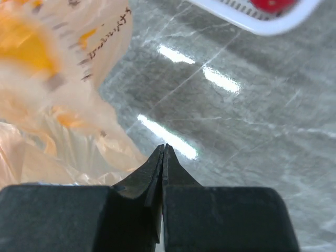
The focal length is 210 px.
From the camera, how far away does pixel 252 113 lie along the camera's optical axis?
0.297 m

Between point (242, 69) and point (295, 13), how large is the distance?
0.398ft

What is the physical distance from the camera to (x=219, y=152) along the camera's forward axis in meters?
0.315

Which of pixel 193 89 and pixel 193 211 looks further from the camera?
pixel 193 89

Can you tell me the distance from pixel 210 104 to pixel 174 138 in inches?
3.26

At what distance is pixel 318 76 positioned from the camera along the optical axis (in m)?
0.263

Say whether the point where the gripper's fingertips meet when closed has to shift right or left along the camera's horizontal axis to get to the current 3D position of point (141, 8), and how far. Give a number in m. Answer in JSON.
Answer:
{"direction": "left", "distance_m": 0.051}

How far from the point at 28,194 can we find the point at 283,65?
1.044 ft

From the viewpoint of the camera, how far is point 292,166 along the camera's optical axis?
0.897 ft

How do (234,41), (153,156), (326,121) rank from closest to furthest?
1. (153,156)
2. (326,121)
3. (234,41)

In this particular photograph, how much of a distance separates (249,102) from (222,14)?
133mm

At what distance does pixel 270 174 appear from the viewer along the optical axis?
0.934ft

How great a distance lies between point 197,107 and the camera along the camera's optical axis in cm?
33.2

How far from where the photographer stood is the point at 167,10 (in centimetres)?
36.1

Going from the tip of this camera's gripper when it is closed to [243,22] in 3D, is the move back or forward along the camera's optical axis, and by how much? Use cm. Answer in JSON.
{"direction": "forward", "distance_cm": 5.5}

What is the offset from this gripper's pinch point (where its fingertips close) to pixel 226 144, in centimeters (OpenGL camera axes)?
(8.7, -1.1, -16.2)

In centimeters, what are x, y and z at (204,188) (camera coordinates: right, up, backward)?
(0.5, -1.0, -3.4)

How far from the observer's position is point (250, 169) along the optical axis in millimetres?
296

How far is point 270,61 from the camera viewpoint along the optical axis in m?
0.288

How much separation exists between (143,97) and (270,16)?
234 millimetres

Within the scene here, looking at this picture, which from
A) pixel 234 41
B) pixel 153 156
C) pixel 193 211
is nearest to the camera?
pixel 193 211

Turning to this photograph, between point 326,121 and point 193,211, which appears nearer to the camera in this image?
point 193,211

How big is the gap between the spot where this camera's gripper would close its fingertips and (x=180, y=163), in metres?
0.199

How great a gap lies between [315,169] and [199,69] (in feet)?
0.705

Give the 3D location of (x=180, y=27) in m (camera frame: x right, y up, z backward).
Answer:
(0.014, 0.167, -0.350)

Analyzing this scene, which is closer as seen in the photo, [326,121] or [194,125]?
[326,121]

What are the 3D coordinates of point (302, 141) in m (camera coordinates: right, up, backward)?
(0.172, -0.022, -0.269)
